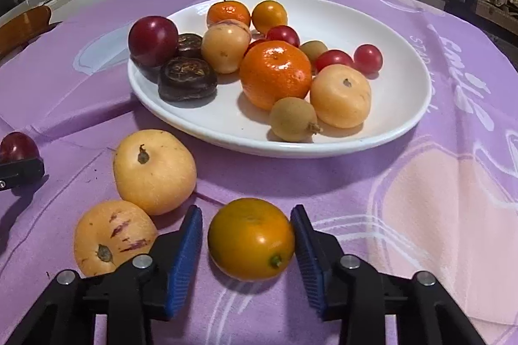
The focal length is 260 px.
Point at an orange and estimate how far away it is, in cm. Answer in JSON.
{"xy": [251, 238], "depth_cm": 9.5}
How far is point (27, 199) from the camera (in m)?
0.144
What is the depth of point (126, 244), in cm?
9.6
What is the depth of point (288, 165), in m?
0.159
